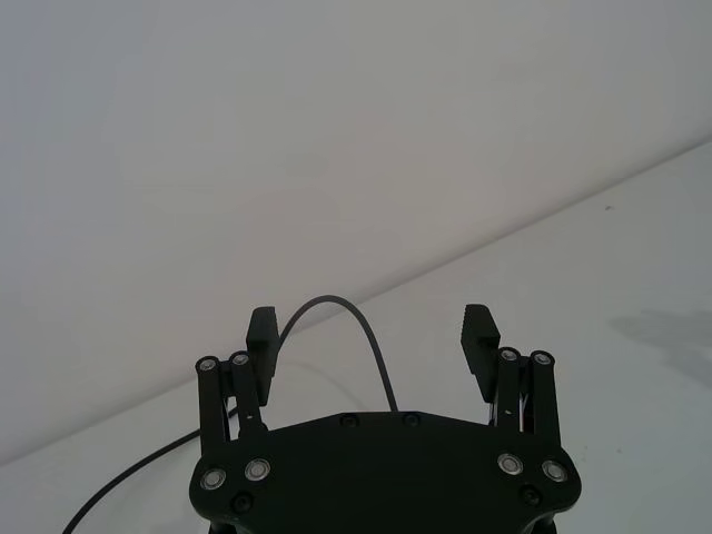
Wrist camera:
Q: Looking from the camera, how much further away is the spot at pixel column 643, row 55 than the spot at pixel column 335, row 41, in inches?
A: 7.0 inches.
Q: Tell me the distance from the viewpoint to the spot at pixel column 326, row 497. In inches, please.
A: 3.7 inches.
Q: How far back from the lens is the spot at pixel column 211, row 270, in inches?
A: 14.1 inches.
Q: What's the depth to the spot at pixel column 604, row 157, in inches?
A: 22.7 inches.
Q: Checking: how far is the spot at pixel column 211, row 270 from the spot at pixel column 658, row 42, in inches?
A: 23.3 inches.
